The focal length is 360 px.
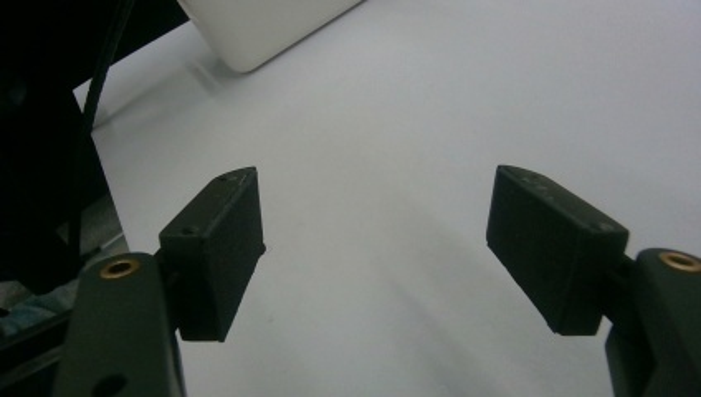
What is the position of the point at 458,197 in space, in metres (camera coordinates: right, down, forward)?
(0.062, 0.000, 0.206)

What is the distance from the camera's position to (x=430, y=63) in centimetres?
29.2

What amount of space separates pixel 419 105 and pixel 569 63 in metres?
0.105

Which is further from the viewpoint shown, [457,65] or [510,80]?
[457,65]

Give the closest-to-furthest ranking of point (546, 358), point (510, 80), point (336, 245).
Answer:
point (546, 358)
point (336, 245)
point (510, 80)

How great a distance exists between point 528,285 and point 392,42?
0.945ft

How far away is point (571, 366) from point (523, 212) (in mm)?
92

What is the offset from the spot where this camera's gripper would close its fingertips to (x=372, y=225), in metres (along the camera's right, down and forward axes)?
(0.005, 0.010, 0.099)

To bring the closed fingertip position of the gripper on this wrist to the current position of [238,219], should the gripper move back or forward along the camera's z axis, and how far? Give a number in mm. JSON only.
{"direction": "back", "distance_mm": 25}

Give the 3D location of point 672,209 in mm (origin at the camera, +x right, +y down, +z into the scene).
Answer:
(152, 5, 168)

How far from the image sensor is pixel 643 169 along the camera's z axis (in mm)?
184

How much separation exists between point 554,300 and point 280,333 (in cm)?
14.2

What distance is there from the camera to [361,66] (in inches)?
12.47

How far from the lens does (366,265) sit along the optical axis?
19.6cm

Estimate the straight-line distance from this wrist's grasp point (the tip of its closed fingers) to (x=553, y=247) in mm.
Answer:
49

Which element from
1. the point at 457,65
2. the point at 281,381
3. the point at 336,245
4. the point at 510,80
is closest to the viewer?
the point at 281,381

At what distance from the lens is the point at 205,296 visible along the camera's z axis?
74 millimetres

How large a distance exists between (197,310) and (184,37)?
1.627ft

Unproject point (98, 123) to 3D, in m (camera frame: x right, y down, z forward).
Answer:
(-0.278, -0.083, 0.394)

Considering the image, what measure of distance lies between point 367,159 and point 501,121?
0.090 m

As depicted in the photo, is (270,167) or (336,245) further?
(270,167)

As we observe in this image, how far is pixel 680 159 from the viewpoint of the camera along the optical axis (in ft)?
0.596

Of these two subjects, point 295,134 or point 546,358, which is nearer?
point 546,358

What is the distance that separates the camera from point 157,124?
0.355m

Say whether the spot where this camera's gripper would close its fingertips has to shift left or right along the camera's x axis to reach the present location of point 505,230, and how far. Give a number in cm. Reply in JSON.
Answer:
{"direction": "right", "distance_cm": 3.4}

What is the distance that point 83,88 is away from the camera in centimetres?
45.1

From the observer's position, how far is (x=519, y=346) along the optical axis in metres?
0.151
